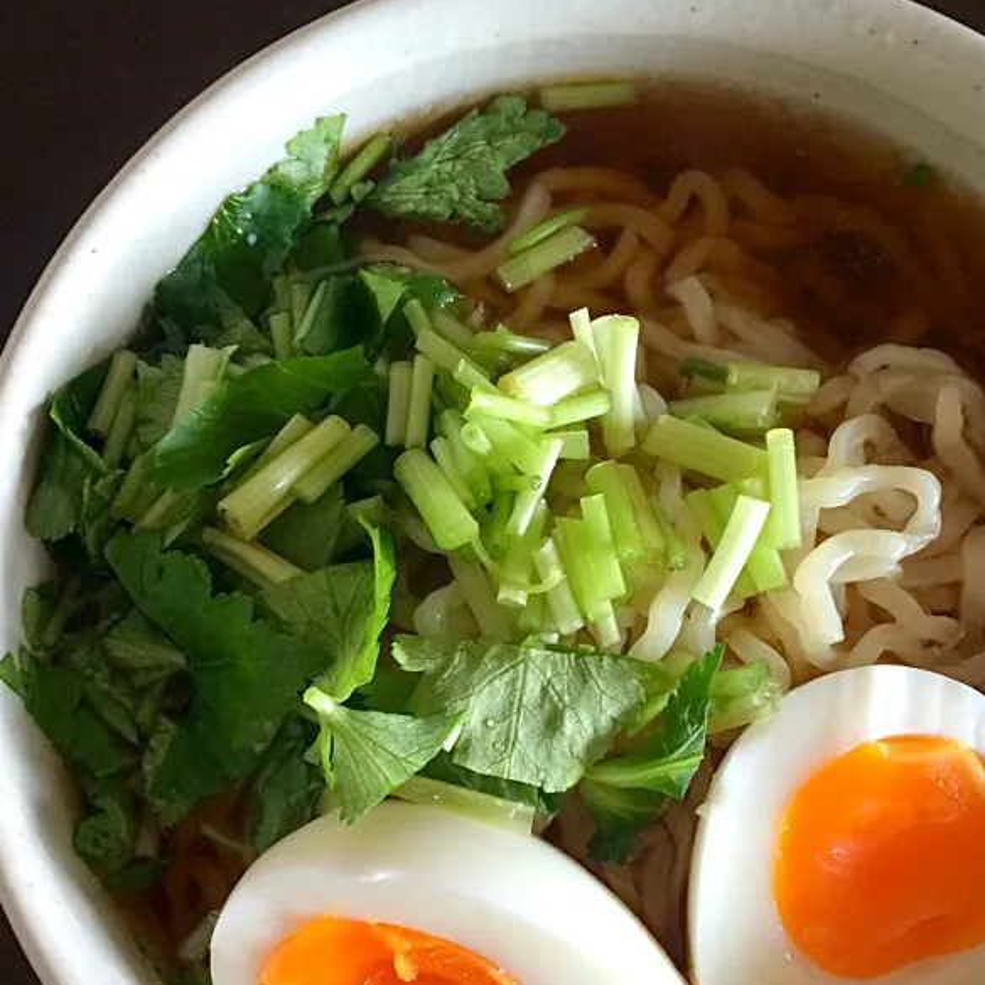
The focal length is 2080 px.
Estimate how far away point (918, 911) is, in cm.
23.2
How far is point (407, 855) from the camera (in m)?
0.22
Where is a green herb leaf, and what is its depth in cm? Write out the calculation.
Pixel: (218, 667)
Endpoints: (154, 535), (245, 775)
Span in pixels = sqrt((245 - 154)**2 + (775 - 535)**2) = 257 px
Actual span ~ 2.8 cm
Distance = focal length * actual span / span in pixels = 2080 * 2.8 / 257 = 22.7 cm
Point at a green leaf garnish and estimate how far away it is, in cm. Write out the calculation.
Pixel: (651, 766)
Endpoints: (592, 854), (722, 648)
Span in pixels = sqrt((722 - 592)**2 + (854 - 648)**2) = 244 px
Actual span ~ 2.7 cm
Distance = focal length * actual span / span in pixels = 2080 * 2.7 / 244 = 23.0 cm
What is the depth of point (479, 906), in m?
0.22
